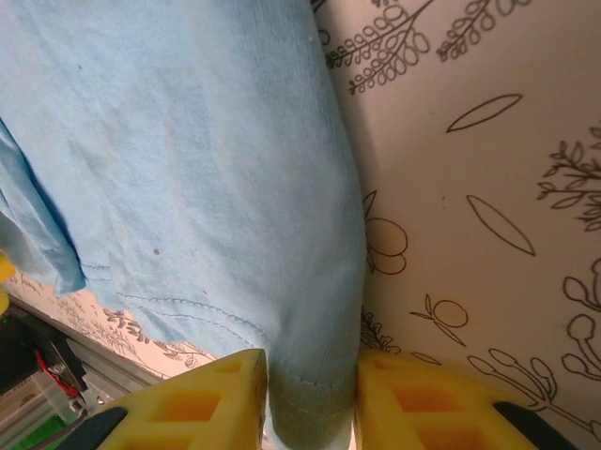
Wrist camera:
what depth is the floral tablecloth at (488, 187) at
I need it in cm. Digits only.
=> 5.8
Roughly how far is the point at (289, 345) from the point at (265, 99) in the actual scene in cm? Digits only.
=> 5.3
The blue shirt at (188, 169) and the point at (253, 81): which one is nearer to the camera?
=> point at (253, 81)
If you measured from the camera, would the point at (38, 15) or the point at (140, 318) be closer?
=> point at (38, 15)
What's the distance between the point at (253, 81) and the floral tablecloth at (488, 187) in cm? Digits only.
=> 4.4
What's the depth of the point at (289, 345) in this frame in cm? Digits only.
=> 8.2
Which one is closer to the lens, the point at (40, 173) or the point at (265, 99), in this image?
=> point at (265, 99)
